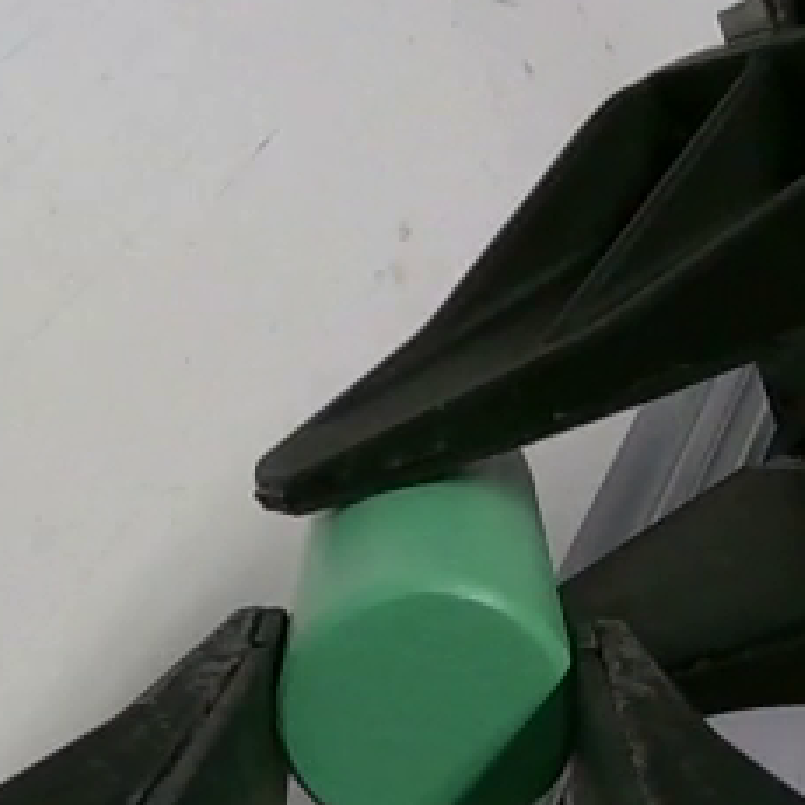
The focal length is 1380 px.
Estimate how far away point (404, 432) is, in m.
0.148
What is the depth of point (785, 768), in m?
0.490
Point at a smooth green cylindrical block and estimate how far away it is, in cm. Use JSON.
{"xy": [425, 670], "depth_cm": 12.9}
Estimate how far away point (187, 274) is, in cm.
37.4
